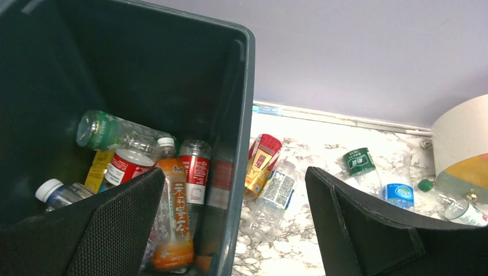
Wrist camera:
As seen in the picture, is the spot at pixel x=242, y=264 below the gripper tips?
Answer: yes
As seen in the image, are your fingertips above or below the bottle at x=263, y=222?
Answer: above
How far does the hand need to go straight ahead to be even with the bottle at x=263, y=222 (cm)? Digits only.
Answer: 12.2
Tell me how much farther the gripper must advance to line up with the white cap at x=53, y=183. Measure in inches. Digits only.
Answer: 3.8
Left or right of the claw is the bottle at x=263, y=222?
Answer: right
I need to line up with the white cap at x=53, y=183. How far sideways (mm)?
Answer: left 261
